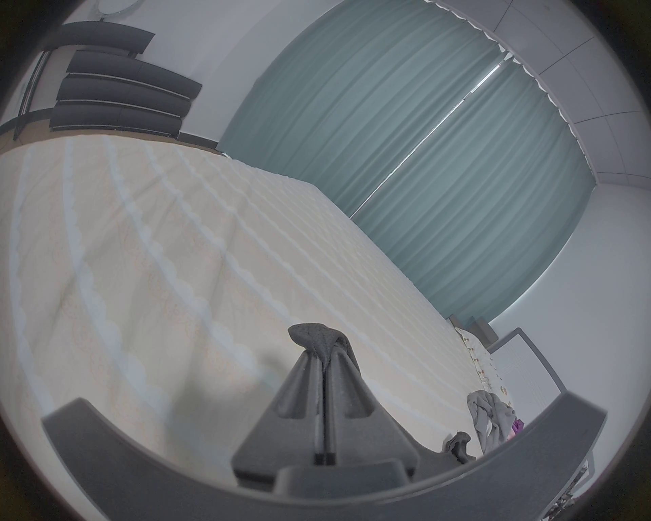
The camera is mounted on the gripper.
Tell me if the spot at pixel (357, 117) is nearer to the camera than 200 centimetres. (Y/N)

Y

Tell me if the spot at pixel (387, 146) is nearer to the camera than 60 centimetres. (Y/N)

N

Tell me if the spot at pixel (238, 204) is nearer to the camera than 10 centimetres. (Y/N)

N

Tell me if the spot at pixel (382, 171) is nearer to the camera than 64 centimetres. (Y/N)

N

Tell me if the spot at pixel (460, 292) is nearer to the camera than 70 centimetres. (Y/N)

N

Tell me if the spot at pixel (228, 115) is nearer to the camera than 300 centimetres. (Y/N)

Y

